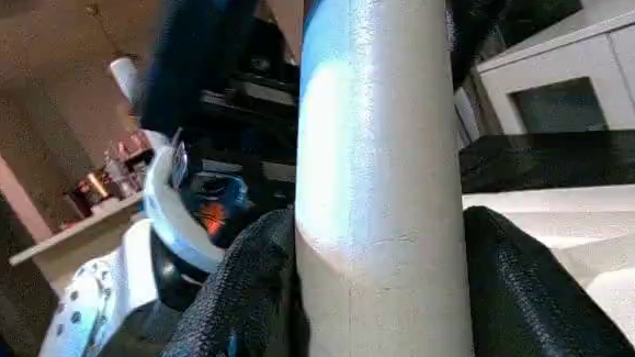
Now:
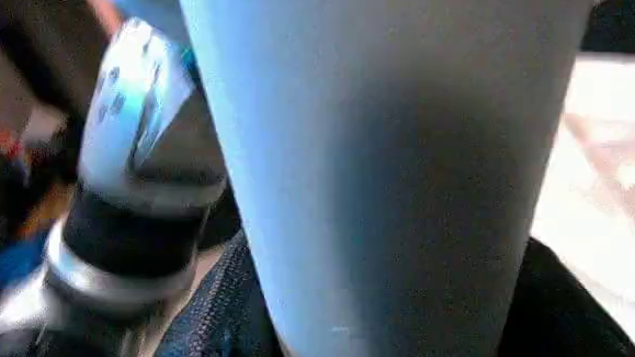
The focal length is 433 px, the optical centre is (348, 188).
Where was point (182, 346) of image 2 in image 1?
on the gripper
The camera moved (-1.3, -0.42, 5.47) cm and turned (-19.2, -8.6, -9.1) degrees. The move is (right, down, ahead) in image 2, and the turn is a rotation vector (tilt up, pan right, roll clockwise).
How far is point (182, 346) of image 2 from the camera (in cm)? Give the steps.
Match in image 1: it moves with the camera, so can't triangulate
Estimated depth ≈ 6.3 cm
